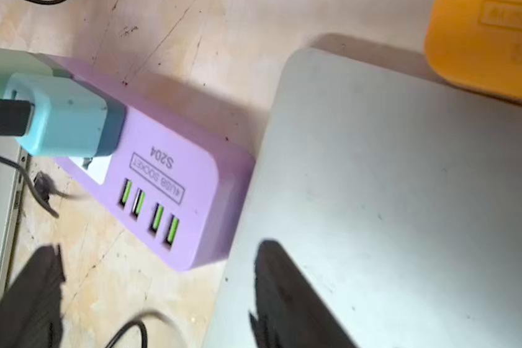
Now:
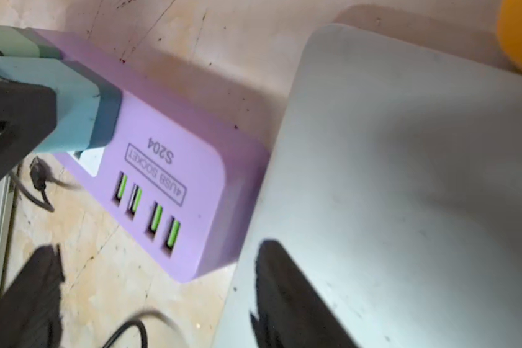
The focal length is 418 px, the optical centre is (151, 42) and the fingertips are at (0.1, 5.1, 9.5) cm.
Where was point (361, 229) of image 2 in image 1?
[330, 217]
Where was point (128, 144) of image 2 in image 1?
[133, 153]
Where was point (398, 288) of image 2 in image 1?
[361, 264]
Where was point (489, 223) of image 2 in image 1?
[429, 204]
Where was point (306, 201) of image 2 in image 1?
[286, 196]
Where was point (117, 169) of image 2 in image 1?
[122, 176]
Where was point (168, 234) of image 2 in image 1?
[168, 231]
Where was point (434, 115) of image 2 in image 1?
[385, 120]
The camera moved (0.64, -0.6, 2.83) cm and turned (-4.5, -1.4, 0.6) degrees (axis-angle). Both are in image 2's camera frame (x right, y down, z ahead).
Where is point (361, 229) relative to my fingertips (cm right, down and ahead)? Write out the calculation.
In image 1: (330, 217)
Lens distortion: small
With the camera's turn undone = (330, 217) rotated by (4.5, 1.4, -0.6) degrees = (338, 179)
Disparity in y = 179 − 229 = -50 px
Pixels from centre = 179 − 42 = 137 px
Depth = (focal length × move down − pixels from centre × move ahead) ÷ disparity = (418 × (-0.6) − 137 × 2.83) ÷ (-50) = (-250.8 − 387.71) ÷ (-50) = -638.51 ÷ (-50) = 12.8 cm
Right of the camera ≈ 6.4 cm
Down from the camera ≈ 5.4 cm
From the fingertips = (right, down, depth) − fingertips = (6.4, 5.4, 12.8) − (0.1, 5.1, 9.5) = (6.3, 0.3, 3.3) cm
Is that point where the fingertips would close? no
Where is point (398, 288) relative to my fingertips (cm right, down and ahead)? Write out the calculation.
In image 1: (361, 264)
Lens distortion: small
With the camera's turn undone = (361, 264) rotated by (4.5, 1.4, -0.6) degrees = (368, 224)
Disparity in y = 224 − 288 = -64 px
Pixels from centre = 224 − 42 = 182 px
Depth = (focal length × move down − pixels from centre × move ahead) ÷ disparity = (418 × (-0.6) − 182 × 2.83) ÷ (-64) = (-250.8 − 515.06) ÷ (-64) = -765.86 ÷ (-64) = 12.0 cm
Right of the camera ≈ 7.1 cm
Down from the camera ≈ 6.6 cm
From the fingertips = (right, down, depth) − fingertips = (7.1, 6.6, 12.0) − (0.1, 5.1, 9.5) = (7.0, 1.5, 2.5) cm
Is that point where the fingertips would close? no
